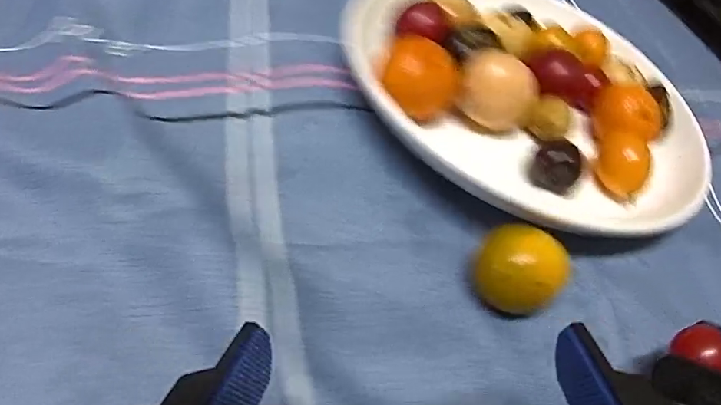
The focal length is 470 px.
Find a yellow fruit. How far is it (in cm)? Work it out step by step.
Location: (520, 268)
Edges: (494, 307), (545, 231)
Apparent size = sqrt((545 - 494)^2 + (307 - 231)^2) = 92 px
True size ≈ 3.8 cm
Depth = focal length * true size / apparent size = 470 * 3.8 / 92 = 19.4 cm
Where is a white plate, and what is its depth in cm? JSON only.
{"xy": [669, 182], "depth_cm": 27.5}
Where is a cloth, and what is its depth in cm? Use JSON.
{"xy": [124, 151], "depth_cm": 19.0}
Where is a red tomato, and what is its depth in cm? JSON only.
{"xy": [703, 345], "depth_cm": 15.9}
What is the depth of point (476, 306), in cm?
20.1
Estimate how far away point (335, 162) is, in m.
0.234
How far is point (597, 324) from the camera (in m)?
0.207
